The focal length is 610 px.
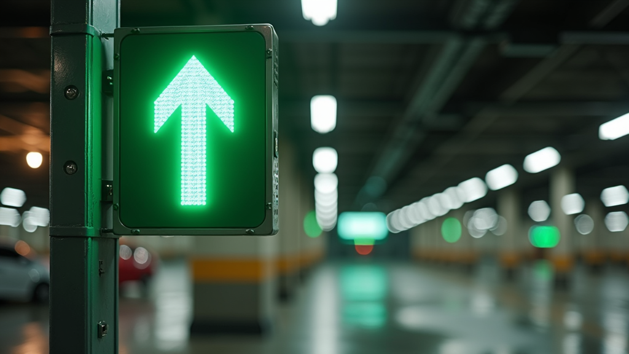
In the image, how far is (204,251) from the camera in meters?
10.7

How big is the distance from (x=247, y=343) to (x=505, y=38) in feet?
20.0

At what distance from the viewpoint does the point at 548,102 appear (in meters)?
13.9

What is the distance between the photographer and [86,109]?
2445 mm

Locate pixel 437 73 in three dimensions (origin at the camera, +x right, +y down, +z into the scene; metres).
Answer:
(2.19, -1.84, 10.75)

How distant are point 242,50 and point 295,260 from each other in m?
20.1

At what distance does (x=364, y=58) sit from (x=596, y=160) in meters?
14.5

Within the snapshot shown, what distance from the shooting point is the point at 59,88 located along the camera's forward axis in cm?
247

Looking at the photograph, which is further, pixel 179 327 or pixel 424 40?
pixel 179 327

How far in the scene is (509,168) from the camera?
990 inches

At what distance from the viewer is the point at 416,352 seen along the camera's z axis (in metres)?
8.91

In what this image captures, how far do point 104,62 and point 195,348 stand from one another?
7.22 m

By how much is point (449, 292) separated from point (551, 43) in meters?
13.7

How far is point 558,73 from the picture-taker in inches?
491

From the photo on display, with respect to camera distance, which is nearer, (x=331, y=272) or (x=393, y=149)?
(x=393, y=149)

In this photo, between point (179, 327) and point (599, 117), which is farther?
point (599, 117)

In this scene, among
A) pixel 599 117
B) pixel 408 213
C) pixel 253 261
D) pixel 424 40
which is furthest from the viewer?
pixel 408 213

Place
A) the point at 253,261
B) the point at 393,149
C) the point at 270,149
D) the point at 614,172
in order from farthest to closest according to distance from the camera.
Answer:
the point at 614,172
the point at 393,149
the point at 253,261
the point at 270,149

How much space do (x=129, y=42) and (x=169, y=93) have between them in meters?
0.29

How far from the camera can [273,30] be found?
245cm

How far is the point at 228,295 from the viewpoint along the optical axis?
418 inches

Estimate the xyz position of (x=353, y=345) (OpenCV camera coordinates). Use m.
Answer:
(0.61, 2.63, 9.48)

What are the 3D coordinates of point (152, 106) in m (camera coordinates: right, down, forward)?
(-0.66, -0.29, 2.45)
